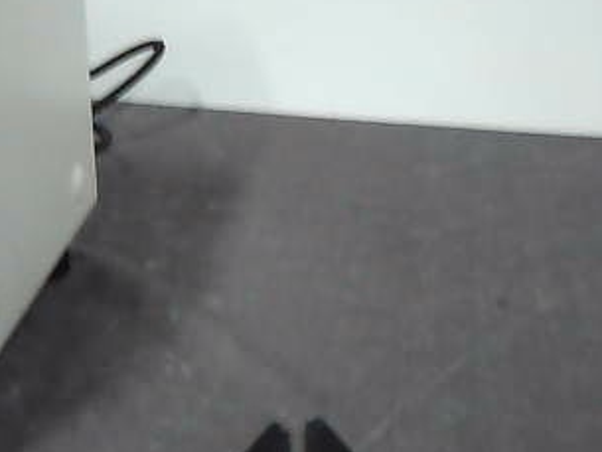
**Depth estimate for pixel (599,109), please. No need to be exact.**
708 millimetres

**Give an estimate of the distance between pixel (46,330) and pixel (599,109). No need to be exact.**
480 millimetres

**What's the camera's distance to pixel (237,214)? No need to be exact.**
549 millimetres

